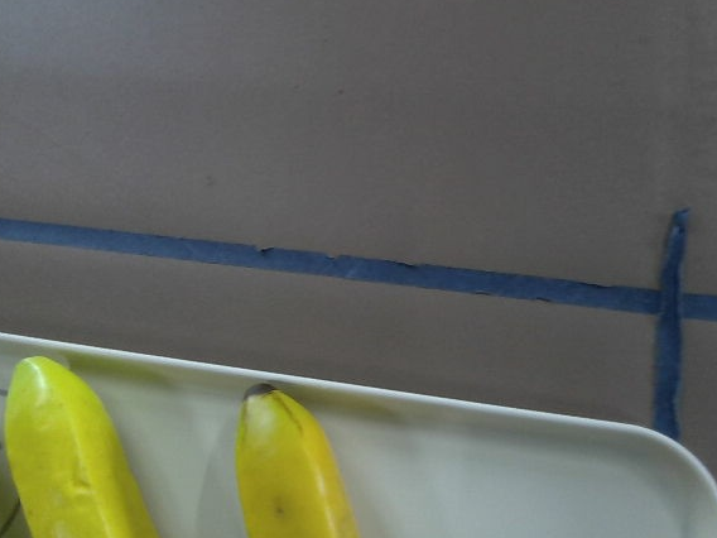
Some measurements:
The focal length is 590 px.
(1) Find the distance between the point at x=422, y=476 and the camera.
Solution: It's roughly 0.220 m from the lens.
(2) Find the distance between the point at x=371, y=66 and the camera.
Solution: It's roughly 0.270 m from the lens.
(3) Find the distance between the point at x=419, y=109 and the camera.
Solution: It's roughly 0.261 m from the lens.
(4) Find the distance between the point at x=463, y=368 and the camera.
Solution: It's roughly 0.229 m from the lens.
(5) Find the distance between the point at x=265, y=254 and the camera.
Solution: It's roughly 0.251 m from the lens.
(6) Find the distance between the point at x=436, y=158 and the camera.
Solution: It's roughly 0.254 m from the lens.
